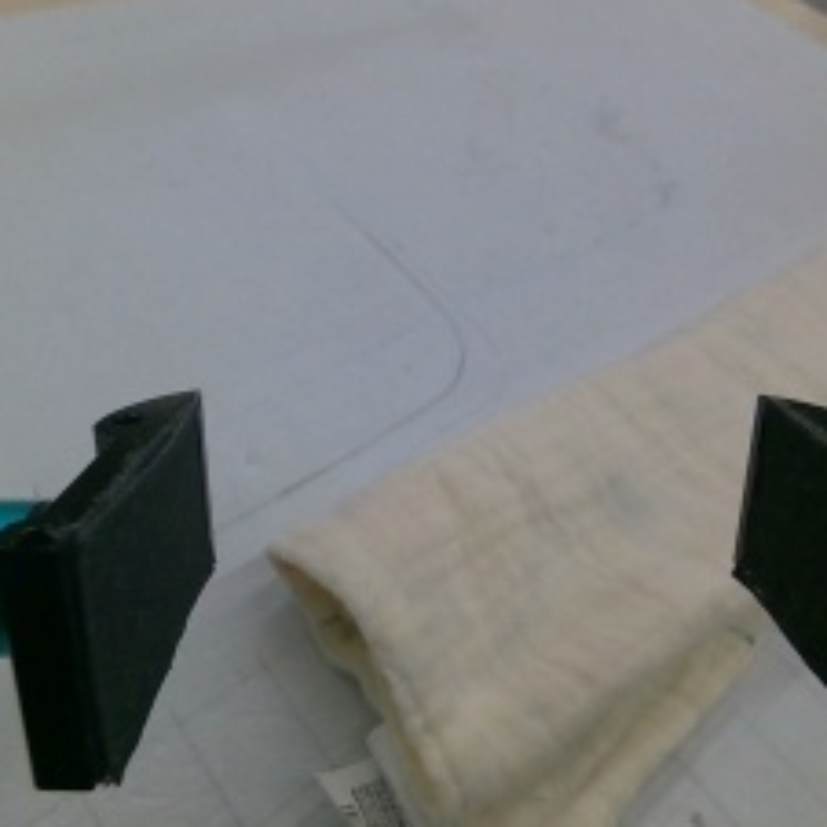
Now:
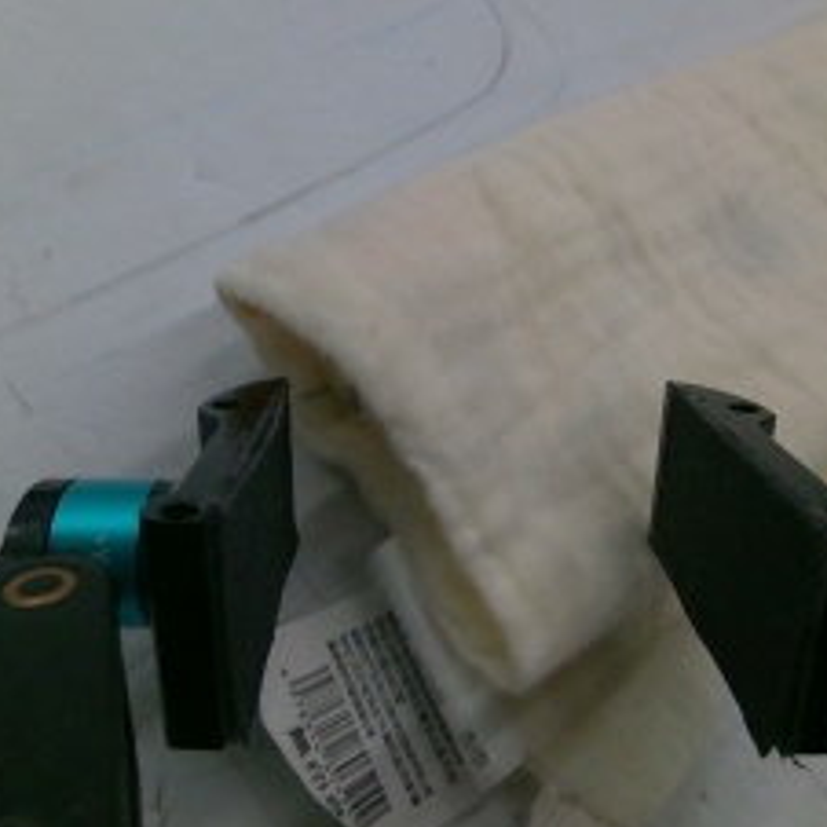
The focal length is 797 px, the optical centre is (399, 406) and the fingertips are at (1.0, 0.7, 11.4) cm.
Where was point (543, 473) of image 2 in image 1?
[479, 673]
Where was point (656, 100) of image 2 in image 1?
[562, 405]
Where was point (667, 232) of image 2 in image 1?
[569, 501]
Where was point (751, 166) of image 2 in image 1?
[628, 451]
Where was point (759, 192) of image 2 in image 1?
[633, 469]
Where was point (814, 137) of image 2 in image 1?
[673, 427]
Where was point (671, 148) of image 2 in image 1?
[571, 440]
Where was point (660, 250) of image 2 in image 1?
[563, 514]
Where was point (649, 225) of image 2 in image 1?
[555, 496]
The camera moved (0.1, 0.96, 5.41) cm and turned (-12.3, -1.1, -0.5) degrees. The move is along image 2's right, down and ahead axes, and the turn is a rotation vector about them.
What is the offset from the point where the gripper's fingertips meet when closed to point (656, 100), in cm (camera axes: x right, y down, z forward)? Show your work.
Match in image 1: (562, 405)
Lens distortion: small
With the camera's turn undone = (562, 405) rotated by (12.3, 1.1, 0.5) degrees = (583, 232)
Parallax in y = 232 − 100 = 132 px
Pixels from centre = 232 − 406 = -174 px
Depth = (focal length × move down − pixels from centre × move ahead) ÷ parallax = (797 × 0.96 − (-174) × 5.41) ÷ 132 = (765.12 − (-941.34)) ÷ 132 = 1706.46 ÷ 132 = 12.9 cm
Right of the camera = (x − centre x) × depth ÷ focal length = (656 − 399) × 12.9 ÷ 797 = 4.2 cm
Down from the camera = (y − centre y) × depth ÷ focal length = (100 − 406) × 12.9 ÷ 797 = -5.0 cm
Offset = (right, down, depth) − fingertips = (4.2, -5.0, 12.9) − (1.0, 0.7, 11.4) = (3.2, -5.7, 1.5) cm
Between the fingers? no
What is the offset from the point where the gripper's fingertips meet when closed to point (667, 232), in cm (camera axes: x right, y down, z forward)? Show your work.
Match in image 1: (569, 501)
Lens distortion: small
With the camera's turn undone = (569, 501) rotated by (12.3, 1.1, 0.5) degrees = (585, 331)
Parallax in y = 331 − 232 = 99 px
Pixels from centre = 331 − 406 = -75 px
Depth = (focal length × move down − pixels from centre × move ahead) ÷ parallax = (797 × 0.96 − (-75) × 5.41) ÷ 99 = (765.12 − (-405.75)) ÷ 99 = 1170.87 ÷ 99 = 11.8 cm
Right of the camera = (x − centre x) × depth ÷ focal length = (667 − 399) × 11.8 ÷ 797 = 4.0 cm
Down from the camera = (y − centre y) × depth ÷ focal length = (232 − 406) × 11.8 ÷ 797 = -2.6 cm
Offset = (right, down, depth) − fingertips = (4.0, -2.6, 11.8) − (1.0, 0.7, 11.4) = (3.0, -3.3, 0.4) cm
Between the fingers? no
